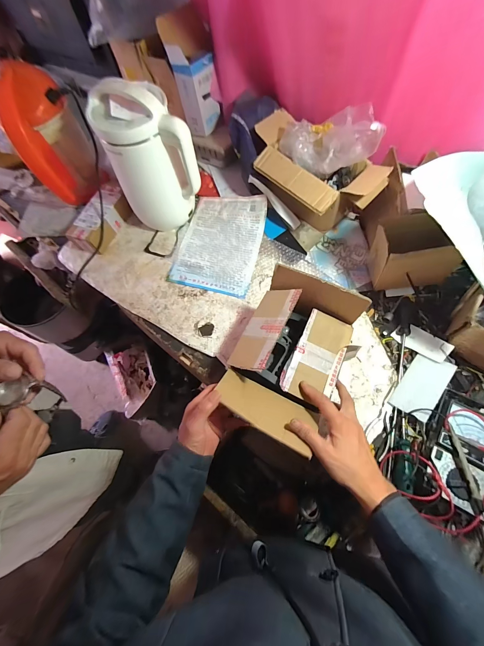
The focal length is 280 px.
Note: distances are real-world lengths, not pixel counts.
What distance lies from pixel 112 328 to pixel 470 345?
4.380 feet

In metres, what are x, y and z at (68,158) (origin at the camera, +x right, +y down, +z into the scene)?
(-0.464, -0.438, 0.740)

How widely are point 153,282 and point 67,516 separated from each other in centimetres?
53.1

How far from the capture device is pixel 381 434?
0.533 metres

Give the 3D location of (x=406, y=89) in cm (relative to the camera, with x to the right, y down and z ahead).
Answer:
(31.6, -44.9, 53.3)

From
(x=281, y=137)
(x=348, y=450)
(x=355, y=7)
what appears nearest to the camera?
(x=348, y=450)

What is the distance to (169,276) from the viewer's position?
0.701 metres

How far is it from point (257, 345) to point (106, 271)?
1.546 feet

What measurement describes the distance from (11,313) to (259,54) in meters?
1.180

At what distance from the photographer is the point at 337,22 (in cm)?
48.0

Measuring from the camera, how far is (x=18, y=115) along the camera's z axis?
1.953ft

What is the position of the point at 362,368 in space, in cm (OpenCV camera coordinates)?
(25.5, 9.6, 58.8)

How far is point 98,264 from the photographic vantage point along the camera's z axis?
0.723 meters

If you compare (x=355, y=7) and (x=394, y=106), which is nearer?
(x=355, y=7)

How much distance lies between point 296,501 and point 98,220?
838 mm

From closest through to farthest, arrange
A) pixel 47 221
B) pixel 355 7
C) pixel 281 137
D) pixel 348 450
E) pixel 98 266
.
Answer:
pixel 348 450
pixel 355 7
pixel 281 137
pixel 98 266
pixel 47 221

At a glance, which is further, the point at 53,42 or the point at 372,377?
the point at 53,42

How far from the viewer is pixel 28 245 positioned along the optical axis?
903 millimetres

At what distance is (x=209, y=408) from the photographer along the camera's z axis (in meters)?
0.396

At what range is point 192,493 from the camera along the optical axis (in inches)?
15.30

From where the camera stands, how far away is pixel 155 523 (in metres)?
0.361

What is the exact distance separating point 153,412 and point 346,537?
936 mm

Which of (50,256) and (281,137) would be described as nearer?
(281,137)
